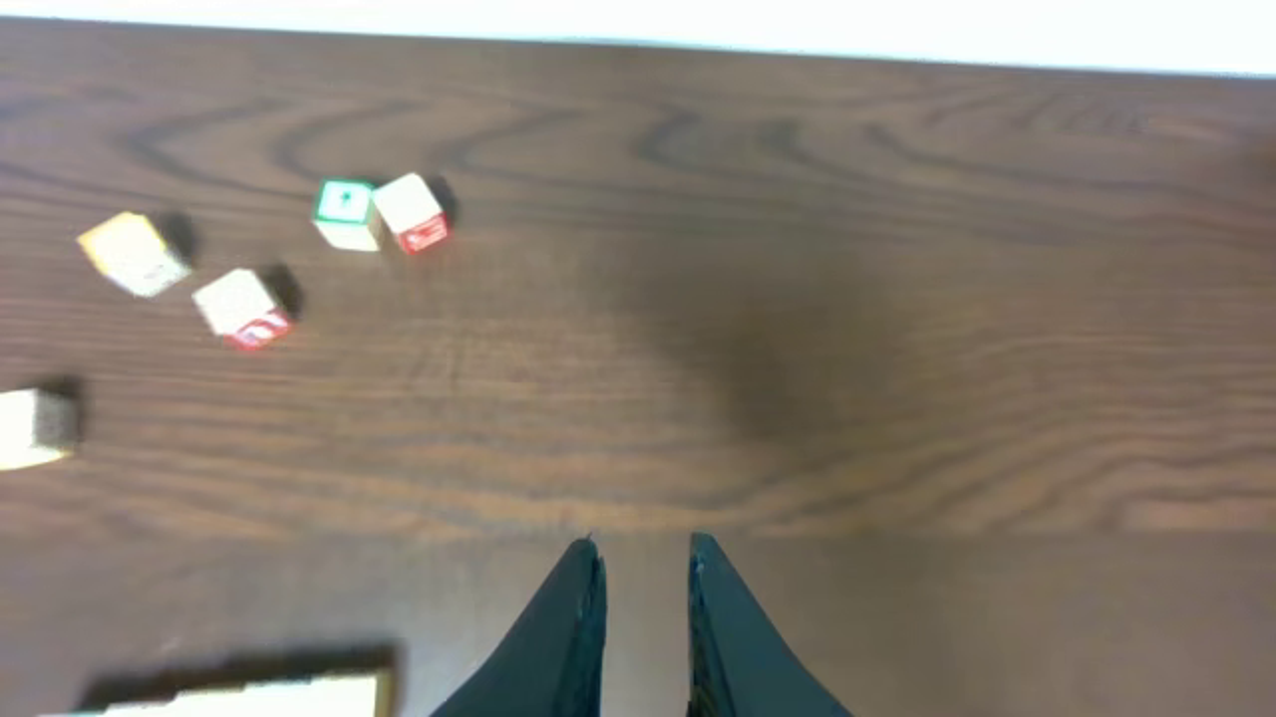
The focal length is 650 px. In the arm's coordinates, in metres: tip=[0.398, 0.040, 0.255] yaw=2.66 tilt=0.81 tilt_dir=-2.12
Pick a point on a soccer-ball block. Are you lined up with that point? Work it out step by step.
Soccer-ball block: at (36, 415)
Going straight down, the gripper lands at: (600, 605)
Offset right in the picture ≈ -0.291 m
Offset up in the picture ≈ 0.088 m
Picture right, in the arm's axes = (cos(yaw), sin(yaw)) = (cos(2.66), sin(2.66)) = (-0.886, 0.463)
Picture up, in the arm's axes = (-sin(yaw), cos(yaw)) = (-0.463, -0.886)
Move = offset right × picture right + offset up × picture up = -0.291 × (-0.886, 0.463) + 0.088 × (-0.463, -0.886) = (0.217, -0.213) m
Target = tip + move = (0.398, 0.040) + (0.217, -0.213) = (0.615, -0.173) m
Distance to move = √(0.217² + (-0.213)²) = 0.304 m
Lined up (within 0.02 m)? 0.304 ≥ 0.02, so no
